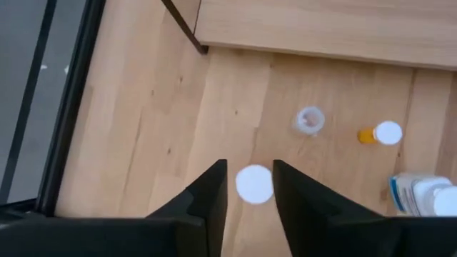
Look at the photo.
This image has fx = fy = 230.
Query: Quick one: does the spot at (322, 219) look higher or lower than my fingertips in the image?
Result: lower
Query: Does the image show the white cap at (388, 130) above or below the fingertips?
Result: above
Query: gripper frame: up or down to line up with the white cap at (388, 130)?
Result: down
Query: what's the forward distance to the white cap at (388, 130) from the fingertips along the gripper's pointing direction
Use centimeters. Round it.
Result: 14 cm
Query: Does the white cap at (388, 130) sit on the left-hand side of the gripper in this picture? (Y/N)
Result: N
